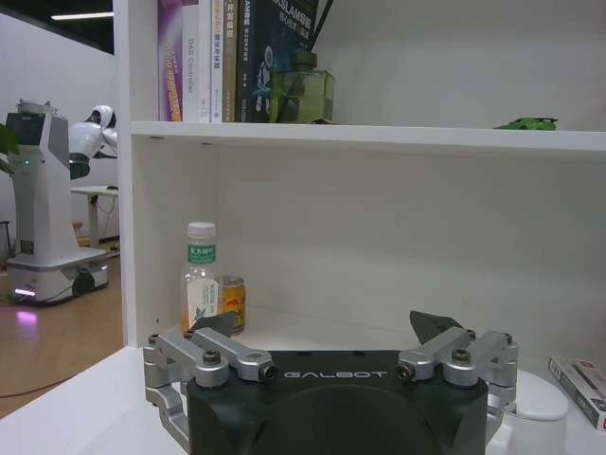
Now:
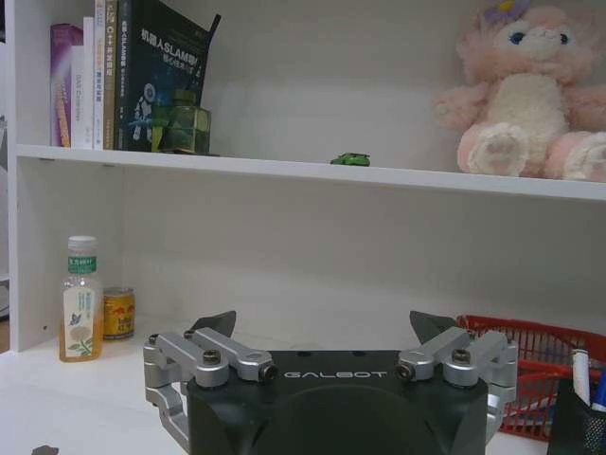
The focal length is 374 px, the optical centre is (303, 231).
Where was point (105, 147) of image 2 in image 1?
[225, 120]
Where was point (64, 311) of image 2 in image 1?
[188, 305]
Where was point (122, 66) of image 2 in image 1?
[246, 26]
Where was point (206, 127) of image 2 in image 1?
[331, 94]
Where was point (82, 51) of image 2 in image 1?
[196, 11]
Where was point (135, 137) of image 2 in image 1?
[258, 109]
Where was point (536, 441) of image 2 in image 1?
out of view
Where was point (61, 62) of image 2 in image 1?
[169, 26]
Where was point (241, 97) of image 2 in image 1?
[357, 60]
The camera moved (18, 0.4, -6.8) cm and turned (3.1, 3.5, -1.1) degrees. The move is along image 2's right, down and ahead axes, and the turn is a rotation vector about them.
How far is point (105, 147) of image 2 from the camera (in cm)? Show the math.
Same point in image 1: (225, 120)
Lens distortion: small
Without the rotation = (225, 120) rotated by (-3.1, -3.5, 1.1) degrees = (204, 139)
Shift in x = 204 - 105 = 99 px
Pixels from centre = 204 - 303 = -99 px
Depth = (focal length * move right - pixels from centre * move ahead) / shift = (374 * 18 - (-99) * (-6.8)) / 99 = (6732 - 673.2) / 99 = 6058.8 / 99 = 61.2 cm
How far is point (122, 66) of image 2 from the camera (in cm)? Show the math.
Same point in image 1: (246, 26)
Lens distortion: small
Without the rotation = (246, 26) rotated by (-3.1, -3.5, 1.1) degrees = (228, 48)
Shift in x = 228 - 122 = 106 px
Pixels from centre = 228 - 303 = -75 px
Depth = (focal length * move right - pixels from centre * move ahead) / shift = (374 * 18 - (-75) * (-6.8)) / 106 = (6732 - 510) / 106 = 6222 / 106 = 58.7 cm
